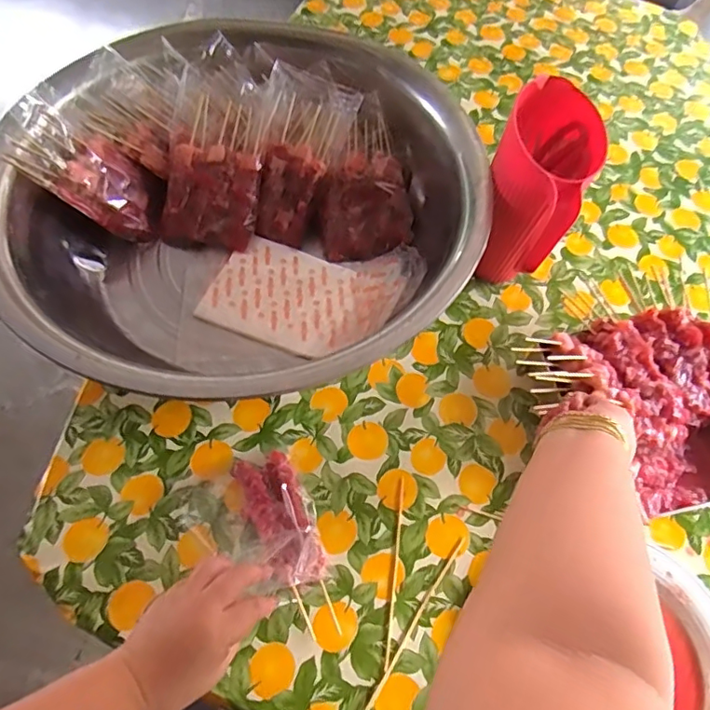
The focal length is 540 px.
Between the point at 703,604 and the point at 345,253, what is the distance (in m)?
0.59

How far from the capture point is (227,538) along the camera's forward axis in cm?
58.8

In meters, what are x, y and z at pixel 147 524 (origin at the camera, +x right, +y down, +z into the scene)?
(-0.229, 0.187, 0.596)

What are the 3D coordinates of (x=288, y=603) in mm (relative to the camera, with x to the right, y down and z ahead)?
(-70, 259, 563)

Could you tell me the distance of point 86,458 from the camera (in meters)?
0.62

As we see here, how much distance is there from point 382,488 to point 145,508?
26.7cm

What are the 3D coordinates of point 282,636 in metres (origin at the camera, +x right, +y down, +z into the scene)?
(-0.074, 0.288, 0.551)

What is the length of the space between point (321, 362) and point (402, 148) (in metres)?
0.42

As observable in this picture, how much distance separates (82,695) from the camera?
0.40 m

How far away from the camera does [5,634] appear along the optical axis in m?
1.25

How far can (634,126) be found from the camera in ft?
3.12

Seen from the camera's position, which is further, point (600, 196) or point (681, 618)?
point (600, 196)

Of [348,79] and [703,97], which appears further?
[703,97]

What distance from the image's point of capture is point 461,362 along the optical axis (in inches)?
28.06

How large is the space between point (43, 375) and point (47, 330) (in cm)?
100.9

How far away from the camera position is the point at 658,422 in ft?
2.02

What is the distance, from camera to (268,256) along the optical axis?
0.76 meters

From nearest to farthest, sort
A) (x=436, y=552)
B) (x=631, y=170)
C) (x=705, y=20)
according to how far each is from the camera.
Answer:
(x=436, y=552), (x=631, y=170), (x=705, y=20)

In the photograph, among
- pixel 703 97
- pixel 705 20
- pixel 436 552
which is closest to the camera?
pixel 436 552

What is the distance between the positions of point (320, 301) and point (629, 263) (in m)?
0.47

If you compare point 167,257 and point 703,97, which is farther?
point 703,97

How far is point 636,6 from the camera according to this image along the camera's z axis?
44.47 inches

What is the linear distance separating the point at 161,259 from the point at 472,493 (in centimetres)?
52.2
